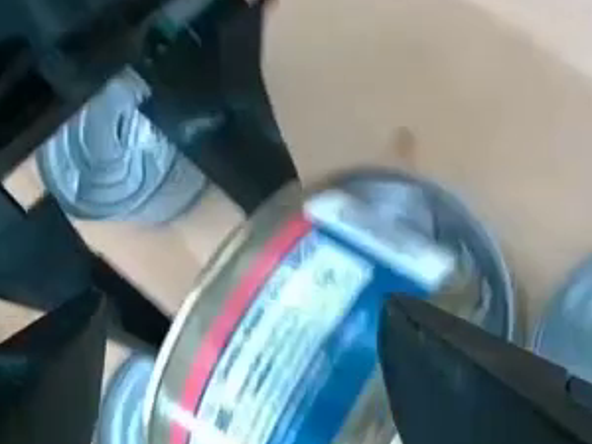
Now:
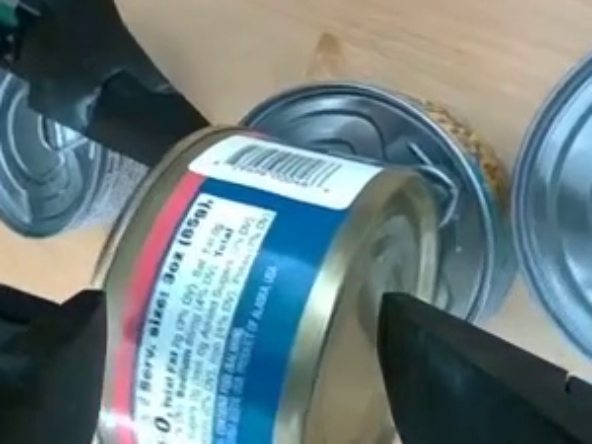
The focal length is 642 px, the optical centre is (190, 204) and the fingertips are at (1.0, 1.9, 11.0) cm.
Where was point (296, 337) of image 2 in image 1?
[365, 386]
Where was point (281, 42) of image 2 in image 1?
[360, 121]
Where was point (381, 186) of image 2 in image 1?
[456, 275]
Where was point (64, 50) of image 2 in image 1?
[207, 75]
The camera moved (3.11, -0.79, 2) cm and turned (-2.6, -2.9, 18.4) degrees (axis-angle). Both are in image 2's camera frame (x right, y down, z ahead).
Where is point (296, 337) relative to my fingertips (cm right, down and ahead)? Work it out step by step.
In image 1: (365, 386)
Lens distortion: small
Without the rotation = (365, 386) rotated by (2.6, 2.9, -18.4) degrees = (443, 288)
Parallax in x = 443 − 296 = 147 px
Pixels from centre = 443 − 190 = 253 px
Depth = (focal length × move right − pixels from centre × move ahead) / parallax = (642 × 3.11 − 253 × 2) / 147 = (1996.62 − 506) / 147 = 1490.62 / 147 = 10.1 cm
Right of the camera = (x − centre x) × depth / focal length = (296 − 190) × 10.1 / 642 = 1.7 cm
Down from the camera = (y − centre y) × depth / focal length = (337 − 204) × 10.1 / 642 = 2.1 cm
Offset = (right, down, depth) − fingertips = (1.7, 2.1, 10.1) − (1.0, 1.9, 11.0) = (0.7, 0.2, -0.9) cm
Between the fingers? yes
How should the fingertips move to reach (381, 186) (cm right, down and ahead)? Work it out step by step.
In image 1: (456, 275)
Lens distortion: small
Without the rotation = (456, 275) rotated by (2.6, 2.9, -18.4) degrees = (499, 153)
Parallax in x = 499 − 381 = 118 px
Pixels from centre = 499 − 190 = 309 px
Depth = (focal length × move right − pixels from centre × move ahead) / parallax = (642 × 3.11 − 309 × 2) / 118 = (1996.62 − 618) / 118 = 1378.62 / 118 = 11.7 cm
Right of the camera = (x − centre x) × depth / focal length = (381 − 190) × 11.7 / 642 = 3.5 cm
Down from the camera = (y − centre y) × depth / focal length = (186 − 204) × 11.7 / 642 = -0.3 cm
Offset = (right, down, depth) − fingertips = (3.5, -0.3, 11.7) − (1.0, 1.9, 11.0) = (2.5, -2.2, 0.7) cm
Between the fingers? no
